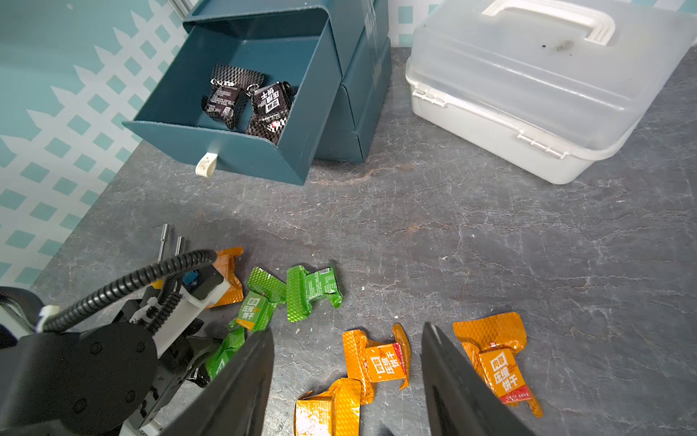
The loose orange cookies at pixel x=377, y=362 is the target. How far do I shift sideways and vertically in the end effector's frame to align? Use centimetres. 3.7 cm to the right, 17.5 cm down
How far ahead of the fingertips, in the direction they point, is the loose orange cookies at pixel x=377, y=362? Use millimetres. Approximately 111 mm
